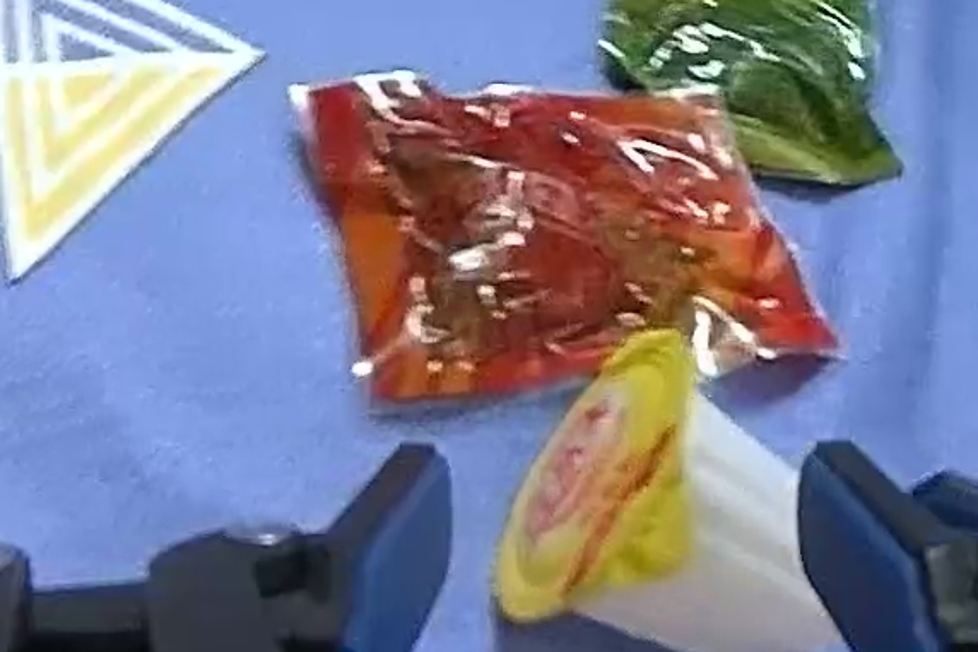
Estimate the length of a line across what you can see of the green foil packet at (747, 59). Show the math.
Real size ≈ 6.7 cm
Endpoints: (601, 24), (873, 90)
Size in pixels = sqrt((873 - 601)^2 + (90 - 24)^2) = 280 px
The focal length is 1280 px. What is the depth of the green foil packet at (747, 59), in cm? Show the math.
Depth = focal length * real size / size in pixels = 1280 * 6.7 / 280 = 30.6 cm
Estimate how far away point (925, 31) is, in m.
0.34
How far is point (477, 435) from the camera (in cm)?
19.8
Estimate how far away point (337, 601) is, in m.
0.09
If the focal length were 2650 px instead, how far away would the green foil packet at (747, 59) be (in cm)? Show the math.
Depth = focal length * real size / size in pixels = 2650 * 6.7 / 280 = 63.4 cm
